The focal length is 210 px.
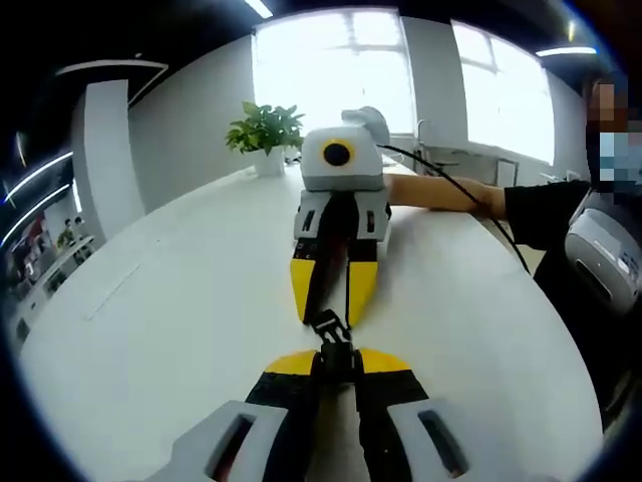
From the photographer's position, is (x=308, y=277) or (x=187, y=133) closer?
(x=308, y=277)

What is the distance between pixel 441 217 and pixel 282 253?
24.2 cm

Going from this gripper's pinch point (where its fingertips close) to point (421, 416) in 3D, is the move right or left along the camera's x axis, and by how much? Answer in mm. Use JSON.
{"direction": "right", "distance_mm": 34}

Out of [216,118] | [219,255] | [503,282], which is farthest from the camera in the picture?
[216,118]

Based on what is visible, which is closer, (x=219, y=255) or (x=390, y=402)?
(x=390, y=402)

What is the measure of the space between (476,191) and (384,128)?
232mm

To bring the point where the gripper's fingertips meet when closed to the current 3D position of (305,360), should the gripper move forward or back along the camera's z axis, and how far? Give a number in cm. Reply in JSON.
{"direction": "back", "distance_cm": 2.9}

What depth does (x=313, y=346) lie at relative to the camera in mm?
133

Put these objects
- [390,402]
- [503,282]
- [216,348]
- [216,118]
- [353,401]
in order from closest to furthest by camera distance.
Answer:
[390,402] < [353,401] < [216,348] < [503,282] < [216,118]

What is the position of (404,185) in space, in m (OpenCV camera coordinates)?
(0.110, -0.100, 0.291)

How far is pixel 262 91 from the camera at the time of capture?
1859 millimetres

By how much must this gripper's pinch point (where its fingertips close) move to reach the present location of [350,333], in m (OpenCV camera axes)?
(0.016, 0.005, 0.015)

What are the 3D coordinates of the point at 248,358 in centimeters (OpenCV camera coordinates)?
(-5.7, 7.3, 12.5)

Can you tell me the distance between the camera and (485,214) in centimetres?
30.0

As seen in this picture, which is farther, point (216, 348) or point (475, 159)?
point (475, 159)

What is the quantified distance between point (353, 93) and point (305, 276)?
244.3 cm

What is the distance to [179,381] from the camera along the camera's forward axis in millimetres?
103

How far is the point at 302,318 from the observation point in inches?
5.87

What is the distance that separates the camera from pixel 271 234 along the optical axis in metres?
0.307

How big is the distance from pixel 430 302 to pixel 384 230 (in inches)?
2.82

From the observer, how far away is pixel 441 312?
142 millimetres

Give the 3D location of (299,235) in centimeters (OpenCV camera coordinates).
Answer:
(-2.7, -1.5, 18.1)

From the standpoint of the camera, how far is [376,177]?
178 millimetres

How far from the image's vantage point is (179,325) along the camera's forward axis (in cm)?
15.2

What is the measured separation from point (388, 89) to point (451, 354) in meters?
2.537

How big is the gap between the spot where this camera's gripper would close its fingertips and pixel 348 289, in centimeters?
4.0

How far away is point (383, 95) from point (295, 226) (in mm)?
2416
